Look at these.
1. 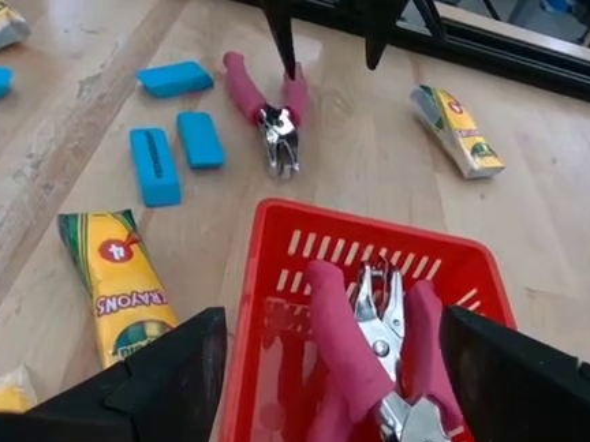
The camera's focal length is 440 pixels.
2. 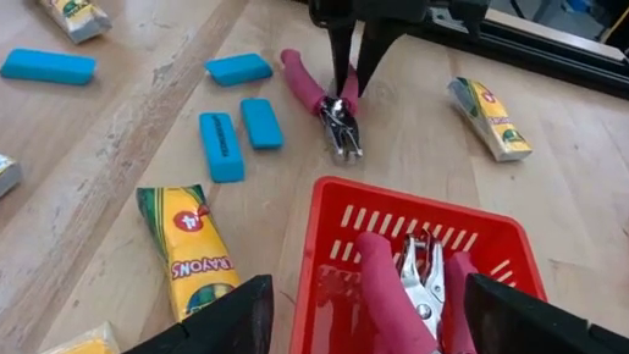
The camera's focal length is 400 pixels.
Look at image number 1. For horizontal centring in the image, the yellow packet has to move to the right.
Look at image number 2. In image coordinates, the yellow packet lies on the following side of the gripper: left.
